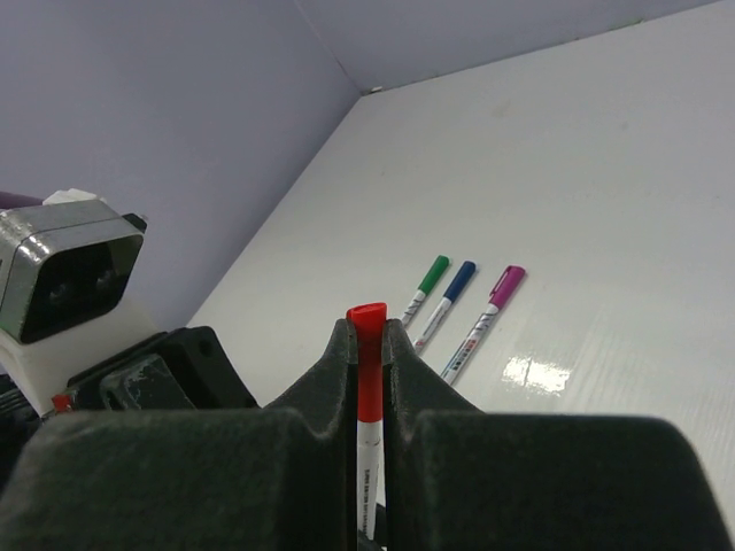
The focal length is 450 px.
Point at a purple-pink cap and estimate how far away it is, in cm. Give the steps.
Location: (511, 278)
Edge pixels: (494, 304), (519, 266)
Span in pixels = sqrt((519 - 494)^2 + (304 - 266)^2) = 45 px
Physical span: about 4.0 cm
Distance = focal length * physical span / span in pixels = 450 * 4.0 / 45 = 40.0 cm
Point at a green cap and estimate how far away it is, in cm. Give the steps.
Location: (440, 264)
Edge pixels: (422, 291), (446, 257)
Span in pixels = sqrt((446 - 422)^2 + (291 - 257)^2) = 42 px
Physical span: about 4.1 cm
Distance = focal length * physical span / span in pixels = 450 * 4.1 / 42 = 43.9 cm
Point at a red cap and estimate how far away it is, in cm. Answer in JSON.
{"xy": [369, 318], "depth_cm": 13.7}
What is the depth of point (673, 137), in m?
0.376
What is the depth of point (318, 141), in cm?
86.4
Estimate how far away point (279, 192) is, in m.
0.827
